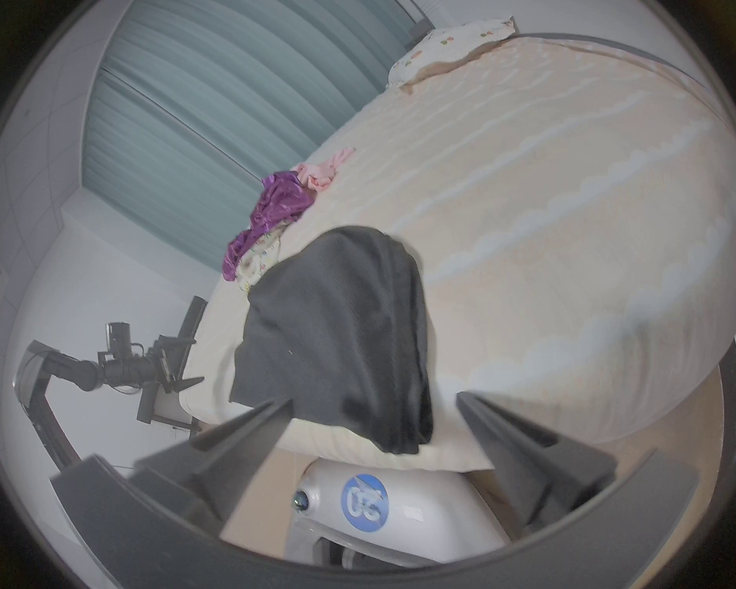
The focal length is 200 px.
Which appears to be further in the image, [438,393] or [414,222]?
[414,222]

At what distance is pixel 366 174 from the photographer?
0.31 metres

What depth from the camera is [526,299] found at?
0.09 meters

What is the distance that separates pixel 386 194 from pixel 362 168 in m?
0.15

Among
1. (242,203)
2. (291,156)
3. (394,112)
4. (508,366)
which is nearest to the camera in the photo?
(508,366)

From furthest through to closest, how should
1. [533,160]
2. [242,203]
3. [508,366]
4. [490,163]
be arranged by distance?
1. [242,203]
2. [490,163]
3. [533,160]
4. [508,366]

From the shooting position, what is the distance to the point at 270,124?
115.5cm

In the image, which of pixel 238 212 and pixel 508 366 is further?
pixel 238 212

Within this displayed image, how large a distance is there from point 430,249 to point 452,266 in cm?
2.7

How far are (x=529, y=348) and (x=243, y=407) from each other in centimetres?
33.6

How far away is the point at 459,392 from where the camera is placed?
0.300 feet

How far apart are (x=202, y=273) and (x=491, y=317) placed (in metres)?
3.17

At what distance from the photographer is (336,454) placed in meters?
0.15

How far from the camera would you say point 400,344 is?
11.3 cm

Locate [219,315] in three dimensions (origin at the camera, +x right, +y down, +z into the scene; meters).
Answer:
(-0.566, 0.079, 0.664)

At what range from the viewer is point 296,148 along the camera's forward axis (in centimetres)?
134.1

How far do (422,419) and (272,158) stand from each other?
1931 mm

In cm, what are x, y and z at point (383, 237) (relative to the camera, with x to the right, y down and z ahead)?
(1.2, -4.6, 15.8)

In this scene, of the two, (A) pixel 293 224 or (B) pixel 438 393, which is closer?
(B) pixel 438 393

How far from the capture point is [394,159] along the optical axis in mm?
269

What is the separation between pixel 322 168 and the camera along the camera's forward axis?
0.41m

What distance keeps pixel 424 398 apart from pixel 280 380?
0.465 ft

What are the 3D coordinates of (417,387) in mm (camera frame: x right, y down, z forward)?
(27, 50, 102)
